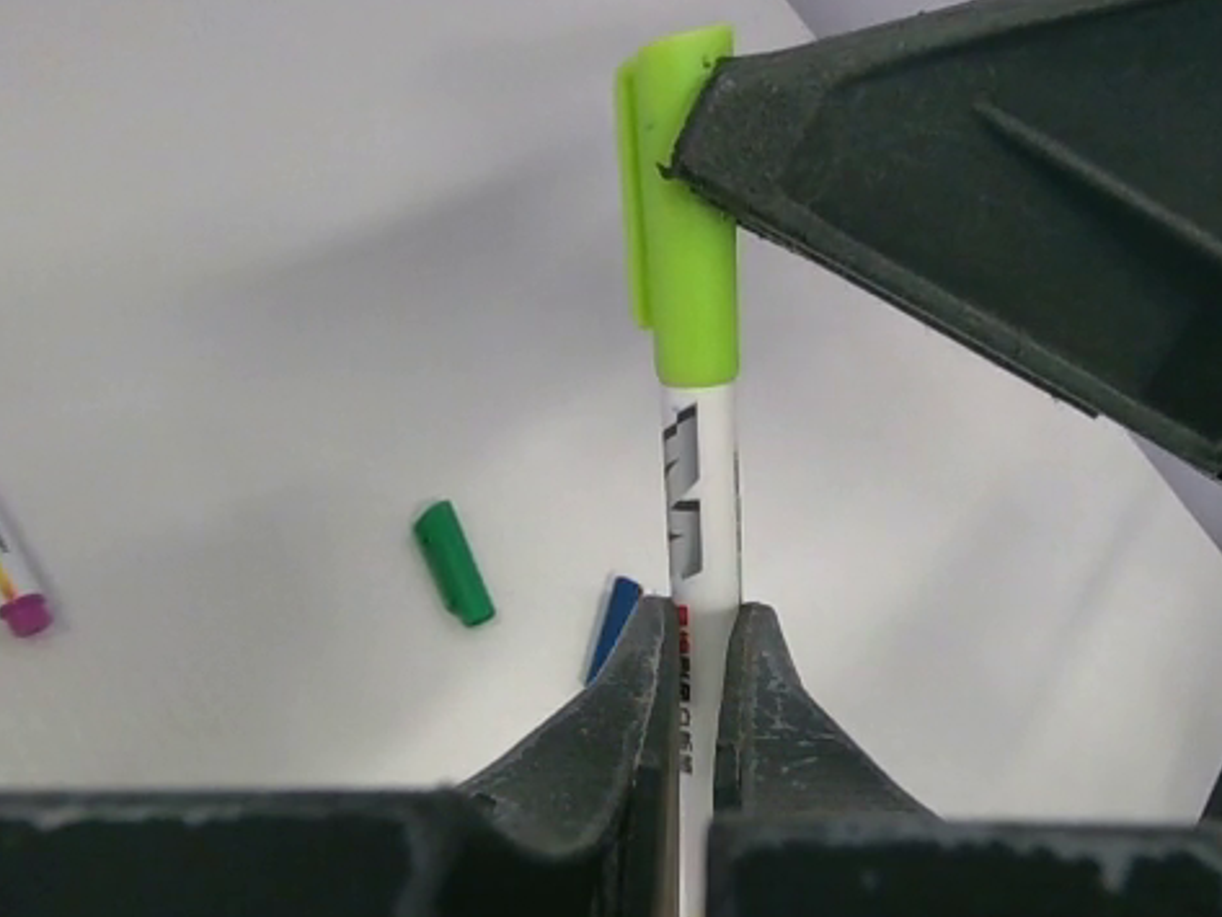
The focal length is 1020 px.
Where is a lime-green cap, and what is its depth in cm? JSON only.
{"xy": [678, 241], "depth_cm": 12.2}
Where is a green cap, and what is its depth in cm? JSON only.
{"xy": [437, 528], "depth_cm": 32.5}
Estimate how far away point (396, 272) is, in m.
0.371
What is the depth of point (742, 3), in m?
0.603
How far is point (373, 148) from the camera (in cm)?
39.2
